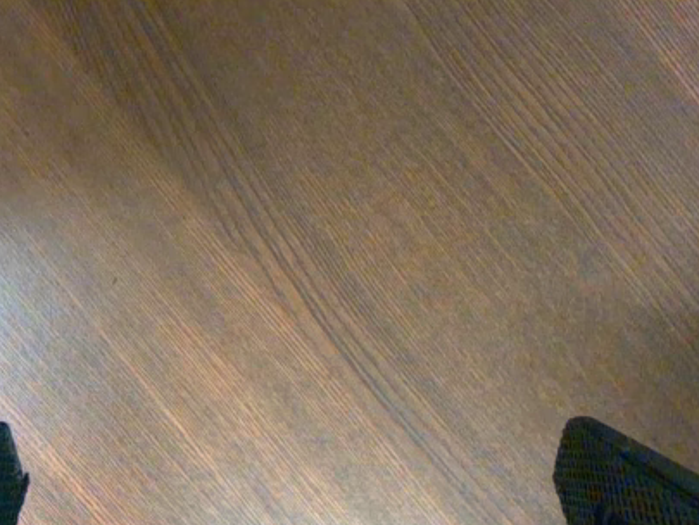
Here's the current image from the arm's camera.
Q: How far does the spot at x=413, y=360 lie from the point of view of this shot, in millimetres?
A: Estimated at 352 millimetres.
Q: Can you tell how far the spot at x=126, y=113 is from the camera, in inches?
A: 13.3 inches, roughly.
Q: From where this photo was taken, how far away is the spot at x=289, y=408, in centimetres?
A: About 34.7 centimetres from the camera.
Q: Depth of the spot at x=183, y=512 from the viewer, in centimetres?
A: Looks like 34.3 centimetres.
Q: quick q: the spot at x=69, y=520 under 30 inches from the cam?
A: Yes
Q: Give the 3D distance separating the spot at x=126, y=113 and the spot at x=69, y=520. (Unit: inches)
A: About 10.2 inches, straight-line.
